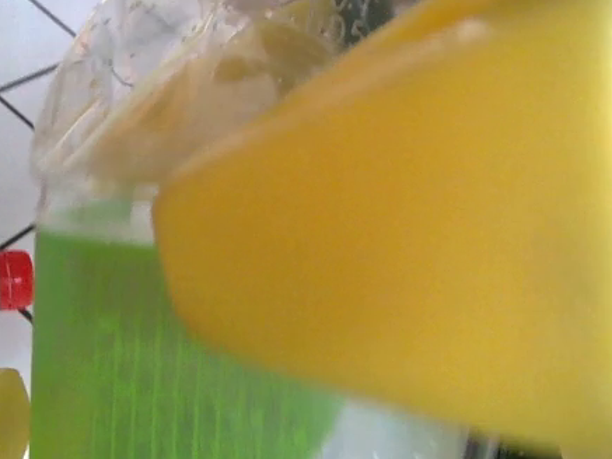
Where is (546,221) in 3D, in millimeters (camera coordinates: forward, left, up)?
(39, -17, 1)

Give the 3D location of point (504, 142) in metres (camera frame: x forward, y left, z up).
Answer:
(0.039, -0.014, 0.006)

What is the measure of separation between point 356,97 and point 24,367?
0.297 metres

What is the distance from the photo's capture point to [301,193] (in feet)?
0.148

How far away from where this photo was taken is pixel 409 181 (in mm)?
42

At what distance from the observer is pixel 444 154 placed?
0.041m

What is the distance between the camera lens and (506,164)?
0.039 metres

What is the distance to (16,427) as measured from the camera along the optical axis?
9.1 cm

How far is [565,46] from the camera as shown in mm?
36

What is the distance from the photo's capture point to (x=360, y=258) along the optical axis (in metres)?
0.045

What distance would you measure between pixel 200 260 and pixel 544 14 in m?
0.033

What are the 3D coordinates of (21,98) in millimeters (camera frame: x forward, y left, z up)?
(383, 204, 94)

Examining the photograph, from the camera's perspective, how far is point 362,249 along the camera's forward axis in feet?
0.146

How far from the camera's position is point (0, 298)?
0.874 feet

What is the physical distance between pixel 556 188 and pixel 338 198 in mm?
16
